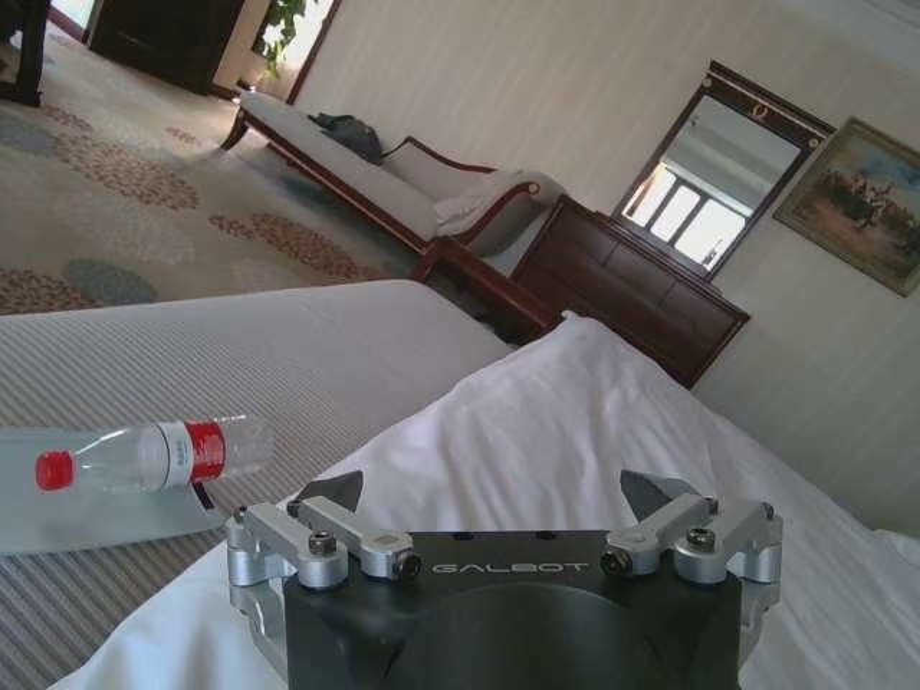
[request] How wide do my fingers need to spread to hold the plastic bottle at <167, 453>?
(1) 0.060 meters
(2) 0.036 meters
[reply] (1)
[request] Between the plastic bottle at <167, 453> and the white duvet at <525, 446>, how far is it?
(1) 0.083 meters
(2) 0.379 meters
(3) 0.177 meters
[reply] (2)
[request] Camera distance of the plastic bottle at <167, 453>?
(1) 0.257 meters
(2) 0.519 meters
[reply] (2)
